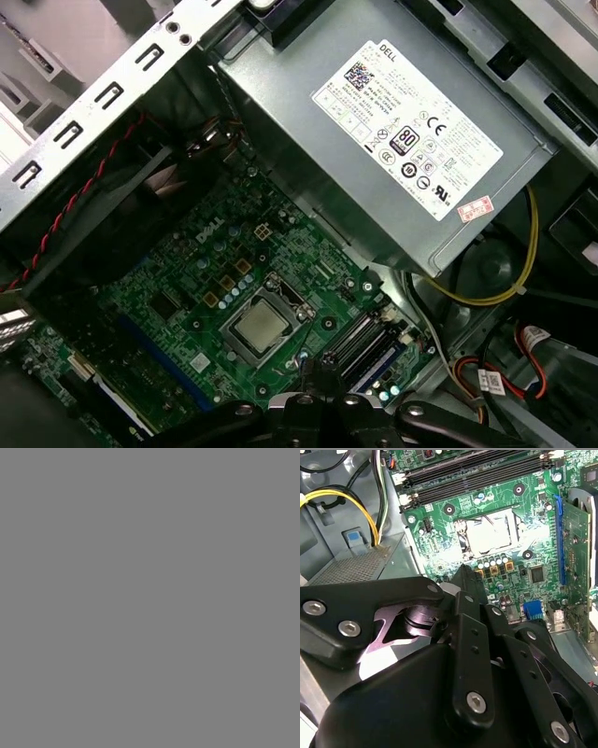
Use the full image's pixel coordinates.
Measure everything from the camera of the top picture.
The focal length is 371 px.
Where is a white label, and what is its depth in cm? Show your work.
Pixel: (411, 140)
Opposite edges: (345, 65), (472, 188)
Span in the image = sqrt((472 - 345)**2 + (188 - 65)**2) = 177 px
True span ~ 7.7 cm
Distance from the camera = focal length * true span / span in the image = 371 * 7.7 / 177 = 16.1 cm
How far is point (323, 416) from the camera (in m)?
0.106
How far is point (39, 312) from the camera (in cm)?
22.4
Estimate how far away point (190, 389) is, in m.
0.283
